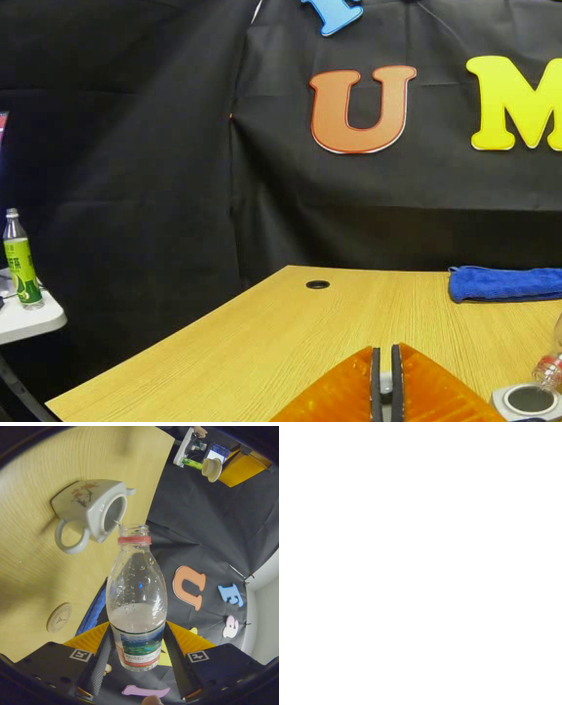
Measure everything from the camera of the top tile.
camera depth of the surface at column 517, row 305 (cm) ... 42
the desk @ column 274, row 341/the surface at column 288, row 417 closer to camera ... surface at column 288, row 417
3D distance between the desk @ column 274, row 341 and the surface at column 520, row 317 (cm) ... 40
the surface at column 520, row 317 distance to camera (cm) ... 37
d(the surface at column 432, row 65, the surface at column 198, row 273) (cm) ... 95
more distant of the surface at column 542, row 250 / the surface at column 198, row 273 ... surface at column 198, row 273
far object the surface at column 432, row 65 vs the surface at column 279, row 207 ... surface at column 279, row 207
